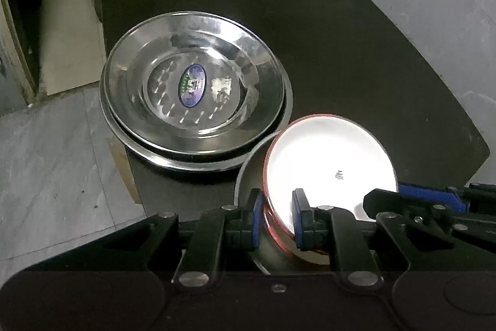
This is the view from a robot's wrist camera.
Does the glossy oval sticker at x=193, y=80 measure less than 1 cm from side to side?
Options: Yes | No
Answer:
No
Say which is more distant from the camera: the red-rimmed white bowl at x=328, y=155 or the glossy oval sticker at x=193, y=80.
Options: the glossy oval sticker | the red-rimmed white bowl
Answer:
the glossy oval sticker
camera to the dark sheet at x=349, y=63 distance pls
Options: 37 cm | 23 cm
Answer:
37 cm
